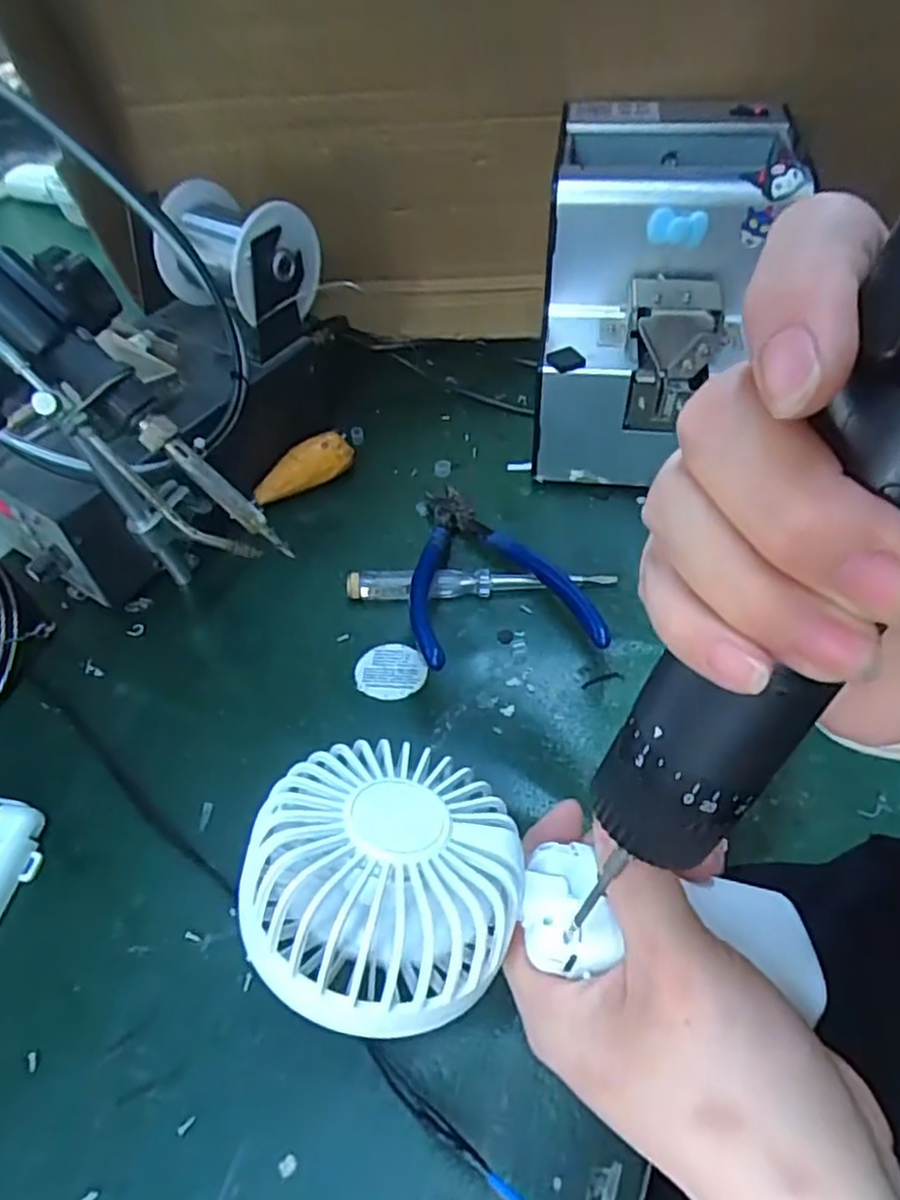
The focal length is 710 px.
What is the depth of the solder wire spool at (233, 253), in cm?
40.0
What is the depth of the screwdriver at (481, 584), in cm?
37.2
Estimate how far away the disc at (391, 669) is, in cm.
34.7
